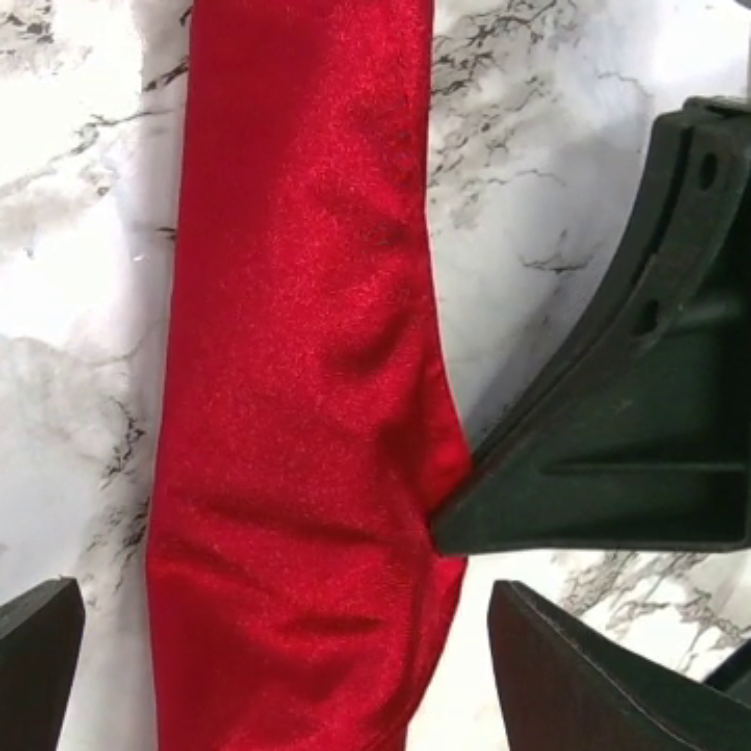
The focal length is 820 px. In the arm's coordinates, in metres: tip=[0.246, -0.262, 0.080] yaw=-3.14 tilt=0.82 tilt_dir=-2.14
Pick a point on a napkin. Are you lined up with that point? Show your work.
Napkin: pixel (302, 467)
Spot straight below the gripper: (195, 544)
Offset right in the picture ≈ 0.022 m
Offset up in the picture ≈ 0.017 m
Picture right, in the arm's axes = (cos(yaw), sin(yaw)) = (cos(-3.14), sin(-3.14)) = (-1.000, -0.002)
Picture up, in the arm's axes = (-sin(yaw), cos(yaw)) = (0.002, -1.000)
Move = offset right * picture right + offset up * picture up = 0.022 * (-1.000, -0.002) + 0.017 * (0.002, -1.000) = (-0.022, -0.017) m
Goal = tip + move = (0.246, -0.262) + (-0.022, -0.017) = (0.224, -0.279) m
Length of the move = sqrt((-0.022)^2 + (-0.017)^2) = 0.028 m
Lined up (within 0.02 m)? 0.028 >= 0.02, so no
